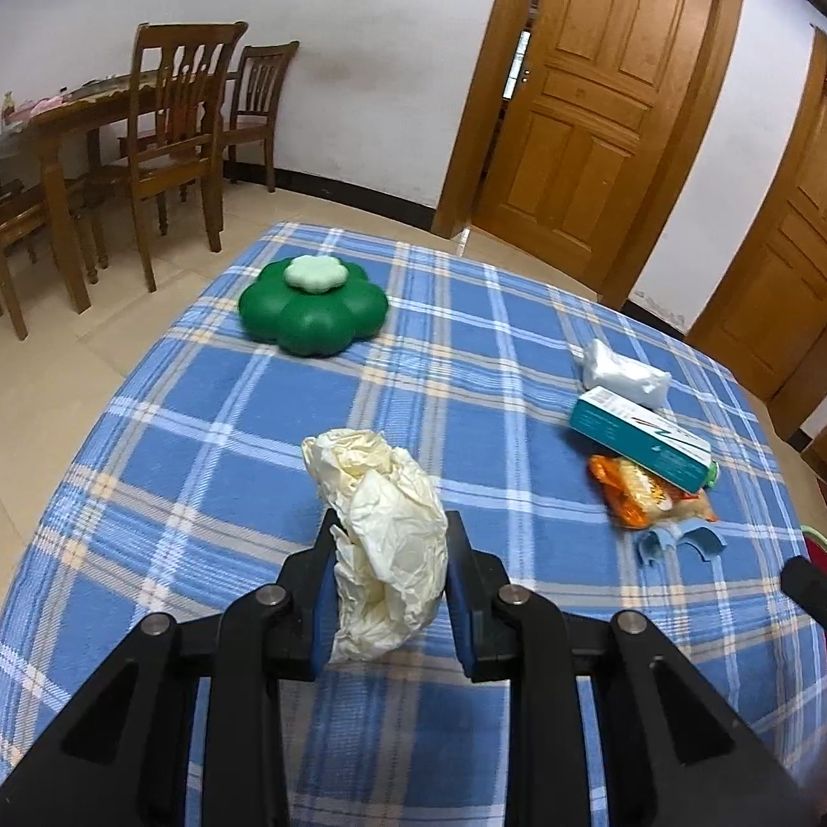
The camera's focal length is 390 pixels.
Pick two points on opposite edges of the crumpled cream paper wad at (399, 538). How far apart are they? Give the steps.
Physical size ≈ 3.0 cm
Opposite edges: (336, 547), (447, 532)
Size in the image = √((447 - 336)² + (547 - 532)²) = 112 px
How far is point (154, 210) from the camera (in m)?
1.563
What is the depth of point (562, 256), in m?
1.757
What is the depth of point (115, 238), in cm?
135.8
